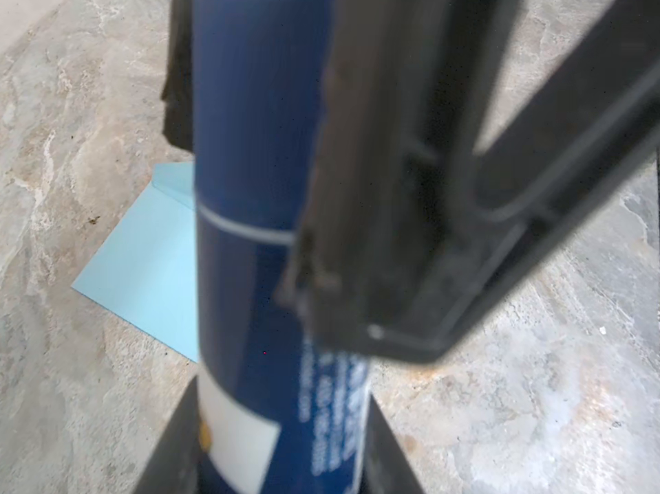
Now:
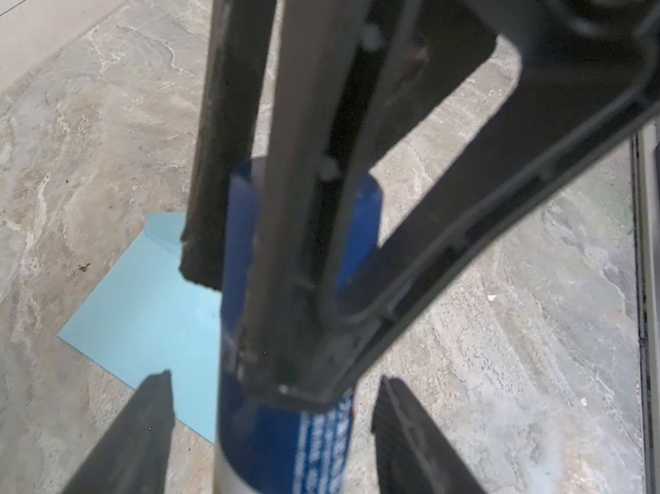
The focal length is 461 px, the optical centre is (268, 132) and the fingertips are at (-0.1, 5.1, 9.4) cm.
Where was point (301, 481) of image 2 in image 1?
[311, 394]
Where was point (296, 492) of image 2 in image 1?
[304, 409]
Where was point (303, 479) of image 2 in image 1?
[313, 391]
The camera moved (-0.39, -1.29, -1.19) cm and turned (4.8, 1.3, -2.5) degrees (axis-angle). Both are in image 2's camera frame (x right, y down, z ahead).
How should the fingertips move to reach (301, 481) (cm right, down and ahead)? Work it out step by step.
In image 1: (311, 394)
Lens distortion: small, but non-square pixels can throw off triangulation
Estimated depth ≈ 8.4 cm
Right of the camera ≈ 0.6 cm
Down from the camera ≈ 6.0 cm
Offset = (right, down, depth) - fingertips = (0.6, 6.0, 8.4) - (-0.1, 5.1, 9.4) = (0.7, 0.9, -1.0) cm
Between the fingers? yes
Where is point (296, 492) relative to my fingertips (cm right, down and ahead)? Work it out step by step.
In image 1: (304, 409)
Lens distortion: small, but non-square pixels can throw off triangulation
Estimated depth ≈ 8.5 cm
Right of the camera ≈ 0.5 cm
Down from the camera ≈ 6.2 cm
Offset = (right, down, depth) - fingertips = (0.5, 6.2, 8.5) - (-0.1, 5.1, 9.4) = (0.6, 1.1, -0.9) cm
Between the fingers? yes
